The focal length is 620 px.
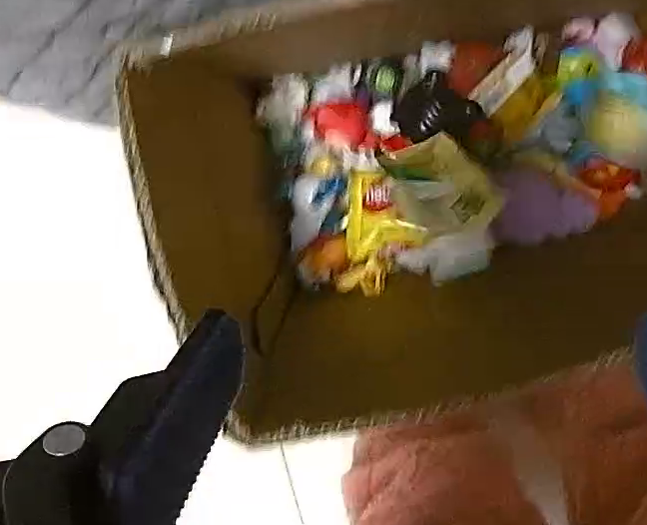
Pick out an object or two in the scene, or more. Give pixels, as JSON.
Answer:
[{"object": "yellow-green wrapper", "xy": [438, 184]}]

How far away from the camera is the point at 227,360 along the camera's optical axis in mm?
113

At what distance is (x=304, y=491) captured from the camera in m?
0.717

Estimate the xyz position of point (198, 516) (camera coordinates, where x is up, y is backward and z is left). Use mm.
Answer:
(-332, -744, 173)

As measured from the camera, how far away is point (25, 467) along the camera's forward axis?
75 millimetres

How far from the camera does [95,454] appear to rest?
8.0 cm

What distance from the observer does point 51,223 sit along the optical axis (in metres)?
0.667

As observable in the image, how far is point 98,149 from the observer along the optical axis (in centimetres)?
64.1

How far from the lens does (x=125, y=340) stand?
0.695 m

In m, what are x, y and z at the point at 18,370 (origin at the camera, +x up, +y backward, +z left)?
(-0.151, -0.719, 0.397)

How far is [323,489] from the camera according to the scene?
71.2cm
